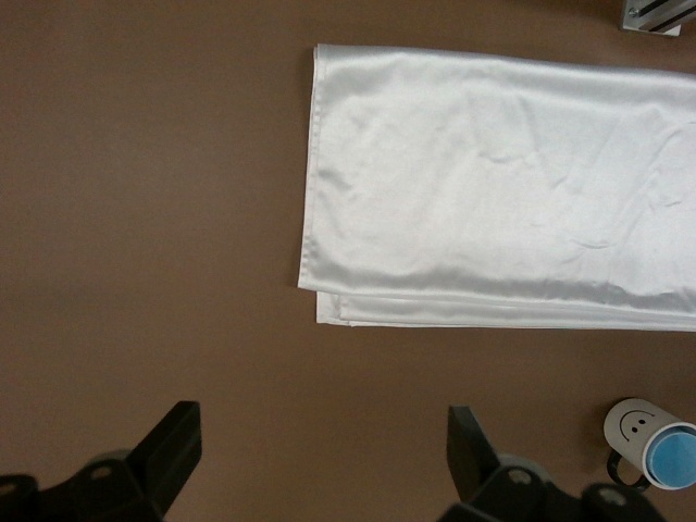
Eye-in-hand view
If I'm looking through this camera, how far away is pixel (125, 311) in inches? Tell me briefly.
21.7 inches.

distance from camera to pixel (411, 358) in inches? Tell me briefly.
Maybe 23.3 inches.

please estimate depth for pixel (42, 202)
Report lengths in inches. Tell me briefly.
Pixel (42, 202) sits about 20.7 inches away.

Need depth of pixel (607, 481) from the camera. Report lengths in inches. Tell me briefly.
I'd say 25.3 inches.

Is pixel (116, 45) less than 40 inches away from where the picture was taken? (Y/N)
Y

